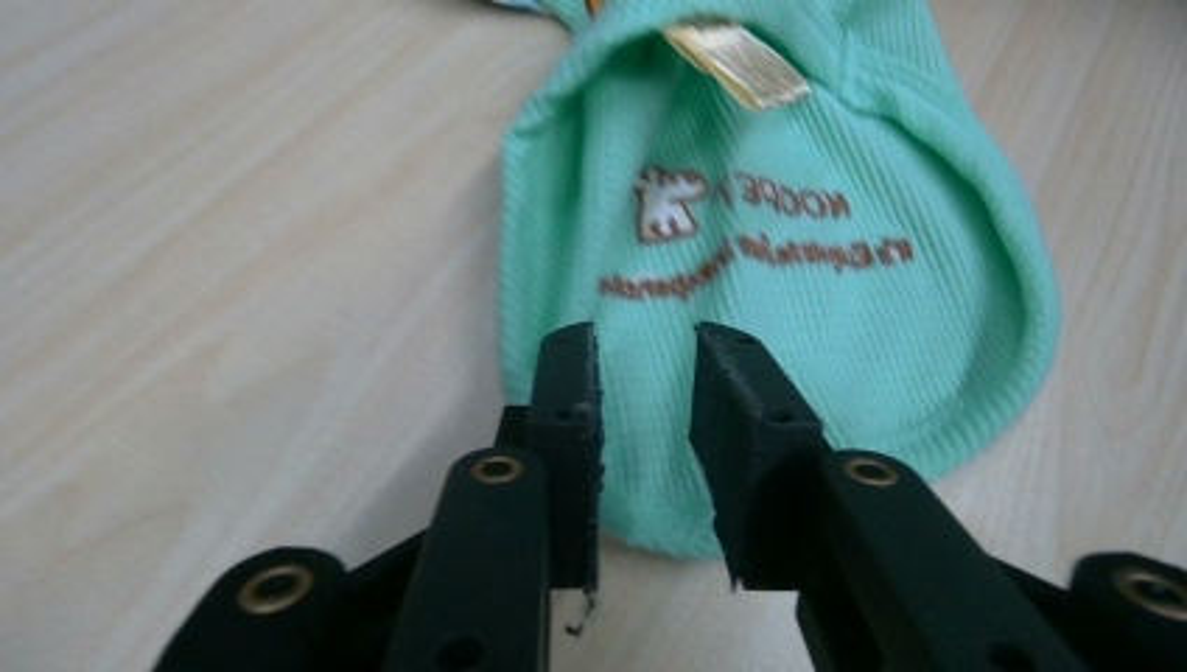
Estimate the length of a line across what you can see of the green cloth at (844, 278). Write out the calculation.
Actual size: about 14.0 cm
Edges: (502, 278), (1054, 278)
Size in pixels = 1054 - 502 = 552 px
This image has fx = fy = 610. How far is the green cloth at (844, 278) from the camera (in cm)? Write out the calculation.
Distance from the camera = focal length * actual size / size in pixels = 610 * 14.0 / 552 = 15.5 cm
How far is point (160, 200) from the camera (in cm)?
15.7
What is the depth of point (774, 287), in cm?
14.2
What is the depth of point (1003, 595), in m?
0.052
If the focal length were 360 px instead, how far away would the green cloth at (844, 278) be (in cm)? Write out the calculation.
Distance from the camera = focal length * actual size / size in pixels = 360 * 14.0 / 552 = 9.1 cm
